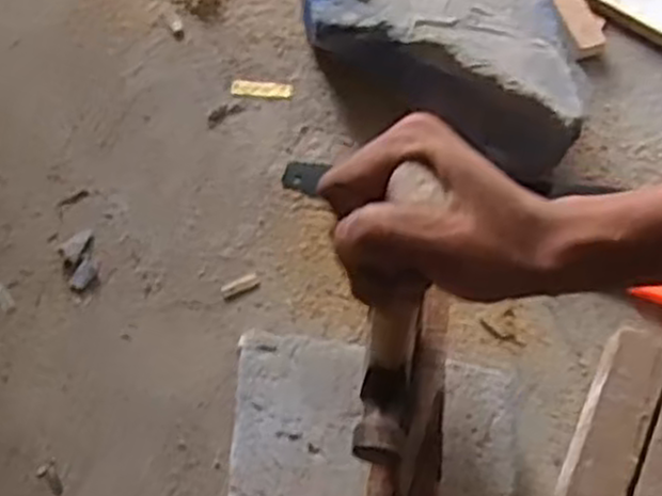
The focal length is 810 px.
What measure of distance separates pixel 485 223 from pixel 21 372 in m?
0.47

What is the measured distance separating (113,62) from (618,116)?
47.5 centimetres

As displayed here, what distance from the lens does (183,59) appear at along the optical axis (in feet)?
2.57

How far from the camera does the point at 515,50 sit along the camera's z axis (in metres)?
0.71

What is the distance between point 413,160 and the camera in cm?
33.8

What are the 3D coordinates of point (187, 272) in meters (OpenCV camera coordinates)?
(-0.125, 0.021, 0.698)

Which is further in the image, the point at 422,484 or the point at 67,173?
the point at 67,173

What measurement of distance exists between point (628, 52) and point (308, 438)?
1.604ft

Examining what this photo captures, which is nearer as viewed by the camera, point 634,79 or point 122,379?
point 122,379

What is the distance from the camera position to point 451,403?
585 mm

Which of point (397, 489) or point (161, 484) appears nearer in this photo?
point (397, 489)

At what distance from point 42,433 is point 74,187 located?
22.6 cm

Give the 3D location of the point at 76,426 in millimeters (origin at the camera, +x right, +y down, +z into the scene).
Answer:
(-207, 145, 639)

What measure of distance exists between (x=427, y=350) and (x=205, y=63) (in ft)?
1.31

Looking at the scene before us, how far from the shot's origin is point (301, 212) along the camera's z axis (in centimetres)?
72.0

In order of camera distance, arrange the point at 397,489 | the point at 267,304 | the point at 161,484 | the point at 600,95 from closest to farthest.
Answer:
the point at 397,489, the point at 161,484, the point at 267,304, the point at 600,95

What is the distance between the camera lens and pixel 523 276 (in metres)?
0.34

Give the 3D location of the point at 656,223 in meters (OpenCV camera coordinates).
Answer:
(0.129, -0.009, 0.337)

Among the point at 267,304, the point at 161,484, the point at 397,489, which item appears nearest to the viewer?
the point at 397,489

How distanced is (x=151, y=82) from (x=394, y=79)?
23.0 centimetres

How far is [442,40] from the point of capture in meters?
0.71

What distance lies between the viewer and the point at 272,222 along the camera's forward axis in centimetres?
71.7

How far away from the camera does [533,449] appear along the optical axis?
64.9 cm
